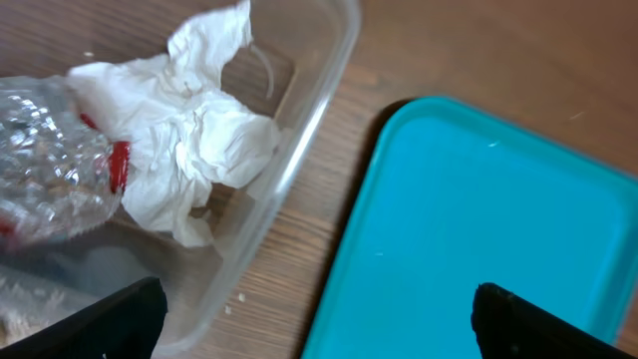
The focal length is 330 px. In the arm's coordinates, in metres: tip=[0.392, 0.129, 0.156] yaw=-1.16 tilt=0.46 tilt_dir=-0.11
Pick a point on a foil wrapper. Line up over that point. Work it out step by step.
Foil wrapper: pixel (58, 198)
Spot straight below the gripper: (269, 211)
Error right in the image ≈ -0.112 m
Error up in the image ≈ 0.019 m
Image right, in the arm's axes = (cos(yaw), sin(yaw)) = (cos(-1.16), sin(-1.16)) = (0.399, -0.917)
Image up, in the arm's axes = (-sin(yaw), cos(yaw)) = (0.917, 0.399)
Move = error right × image right + error up × image up = -0.112 × (0.399, -0.917) + 0.019 × (0.917, 0.399) = (-0.027, 0.110) m
Goal = tip + move = (0.392, 0.129) + (-0.027, 0.110) = (0.365, 0.239) m
Distance to move = √((-0.027)² + 0.110²) = 0.113 m
Lined up before the move (within 0.02 m)? 0.113 ≥ 0.02, so no
